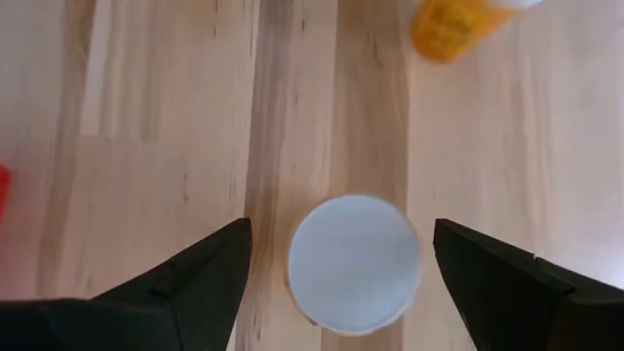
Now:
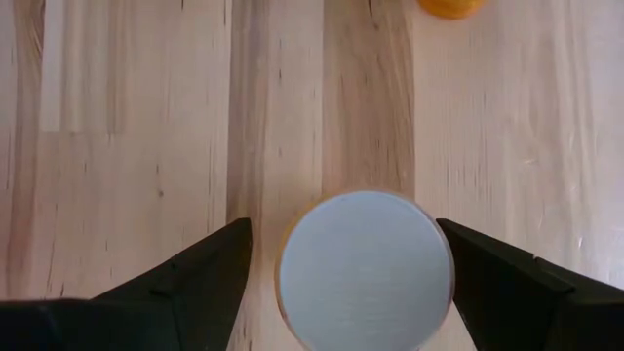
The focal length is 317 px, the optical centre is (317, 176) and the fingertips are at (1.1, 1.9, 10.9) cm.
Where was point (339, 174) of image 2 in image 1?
[343, 187]
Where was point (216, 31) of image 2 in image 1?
[244, 58]
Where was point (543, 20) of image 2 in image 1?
[514, 69]
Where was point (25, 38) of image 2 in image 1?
[71, 50]
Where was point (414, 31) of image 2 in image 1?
[411, 71]
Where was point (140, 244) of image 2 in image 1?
[165, 243]
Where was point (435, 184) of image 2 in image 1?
[423, 199]
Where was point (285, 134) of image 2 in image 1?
[298, 150]
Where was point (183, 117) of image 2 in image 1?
[210, 131]
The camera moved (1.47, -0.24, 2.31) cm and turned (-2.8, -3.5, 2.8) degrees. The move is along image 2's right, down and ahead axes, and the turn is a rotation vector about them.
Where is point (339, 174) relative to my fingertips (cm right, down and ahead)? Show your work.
In image 1: (343, 187)
Lens distortion: small
Without the rotation = (343, 187) rotated by (2.8, 3.5, -2.8) degrees = (363, 170)
Shift in x = 363 - 339 = 24 px
Pixels from centre = 363 - 317 = 46 px
Depth = (focal length * move right - pixels from centre * move ahead) / shift = (317 * 1.47 - 46 * 2.31) / 24 = (465.99 - 106.26) / 24 = 359.73 / 24 = 15.0 cm
Right of the camera = (x - centre x) * depth / focal length = (339 - 317) * 15.0 / 317 = 1.0 cm
Down from the camera = (y - centre y) * depth / focal length = (174 - 176) * 15.0 / 317 = -0.1 cm
Offset = (right, down, depth) - fingertips = (1.0, -0.1, 15.0) - (1.1, 1.9, 10.9) = (-0.1, -2.0, 4.1) cm
Would the fingertips close on that exact spot? no
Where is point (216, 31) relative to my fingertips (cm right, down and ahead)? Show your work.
In image 1: (244, 58)
Lens distortion: small
Without the rotation = (244, 58) rotated by (2.8, 3.5, -2.8) degrees = (257, 45)
Shift in x = 257 - 216 = 41 px
Pixels from centre = 257 - 317 = -60 px
Depth = (focal length * move right - pixels from centre * move ahead) / shift = (317 * 1.47 - (-60) * 2.31) / 41 = (465.99 - (-138.6)) / 41 = 604.59 / 41 = 14.7 cm
Right of the camera = (x - centre x) * depth / focal length = (216 - 317) * 14.7 / 317 = -4.7 cm
Down from the camera = (y - centre y) * depth / focal length = (31 - 176) * 14.7 / 317 = -6.7 cm
Offset = (right, down, depth) - fingertips = (-4.7, -6.7, 14.7) - (1.1, 1.9, 10.9) = (-5.8, -8.6, 3.8) cm
Would the fingertips close on that exact spot? no
